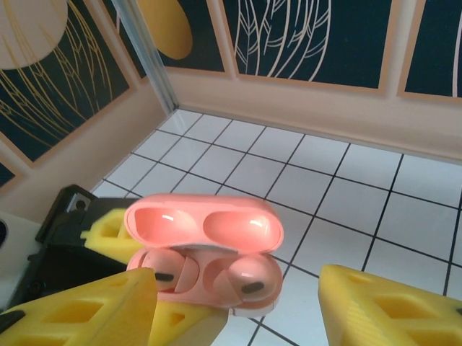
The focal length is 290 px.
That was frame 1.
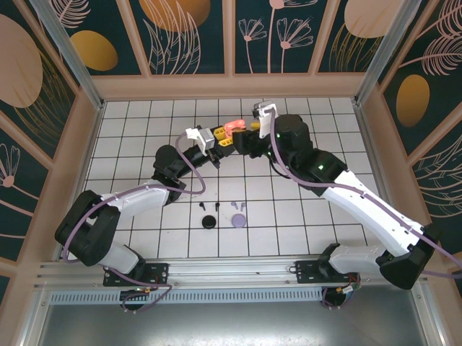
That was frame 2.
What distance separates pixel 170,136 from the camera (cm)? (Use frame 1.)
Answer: 77 cm
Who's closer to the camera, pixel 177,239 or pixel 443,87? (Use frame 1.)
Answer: pixel 177,239
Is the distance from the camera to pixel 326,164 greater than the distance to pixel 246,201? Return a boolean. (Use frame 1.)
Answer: true
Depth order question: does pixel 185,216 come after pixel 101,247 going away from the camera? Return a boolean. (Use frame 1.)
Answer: false
